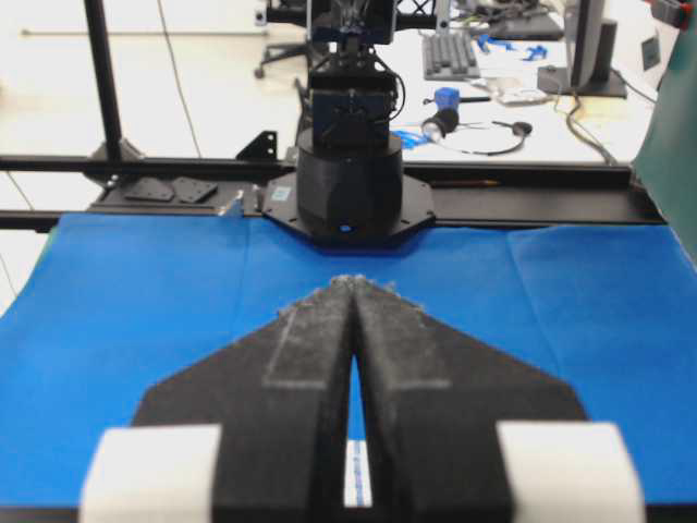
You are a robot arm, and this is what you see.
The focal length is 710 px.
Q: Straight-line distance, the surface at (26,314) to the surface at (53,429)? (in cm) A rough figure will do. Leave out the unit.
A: 18
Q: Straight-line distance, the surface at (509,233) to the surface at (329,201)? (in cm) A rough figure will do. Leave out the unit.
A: 21
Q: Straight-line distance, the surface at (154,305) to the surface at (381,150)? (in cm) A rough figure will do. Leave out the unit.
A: 30
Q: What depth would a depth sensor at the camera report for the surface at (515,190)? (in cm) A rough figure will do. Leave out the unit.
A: 93
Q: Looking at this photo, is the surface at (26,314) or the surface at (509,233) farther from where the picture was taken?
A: surface at (509,233)
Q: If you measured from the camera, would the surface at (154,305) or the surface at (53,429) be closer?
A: surface at (53,429)
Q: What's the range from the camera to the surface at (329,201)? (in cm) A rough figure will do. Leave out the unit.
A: 79
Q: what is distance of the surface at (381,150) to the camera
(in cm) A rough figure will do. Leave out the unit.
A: 78
